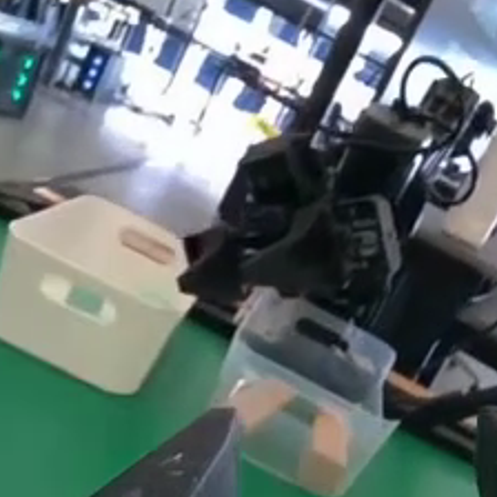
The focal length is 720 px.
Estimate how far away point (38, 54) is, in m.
4.62
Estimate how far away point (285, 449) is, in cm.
53.6
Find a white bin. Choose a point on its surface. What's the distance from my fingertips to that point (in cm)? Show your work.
Where the fingertips would meet: at (354, 449), depth ≈ 11.0 cm
White bin: at (92, 305), depth ≈ 51.8 cm
Forward = object depth - fingertip depth = 51.8 - 11.0 = 40.8 cm
Right of the fingertips ≈ -15.1 cm
Down from the fingertips ≈ -3.3 cm
Straight-line distance = sqrt(forward^2 + right^2 + down^2) = sqrt(40.8^2 + (-15.1)^2 + (-3.3)^2) = 43.6 cm
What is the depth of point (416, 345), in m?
1.19
